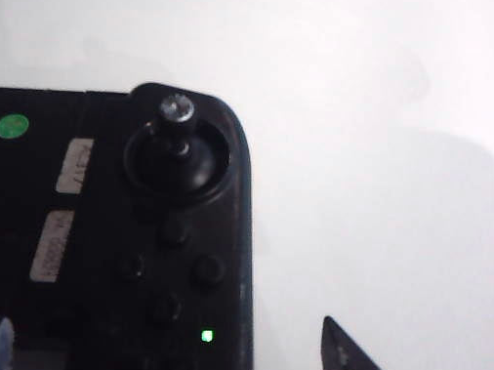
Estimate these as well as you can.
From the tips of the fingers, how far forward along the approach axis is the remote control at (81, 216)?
about 2 cm
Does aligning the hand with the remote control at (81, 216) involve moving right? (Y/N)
N
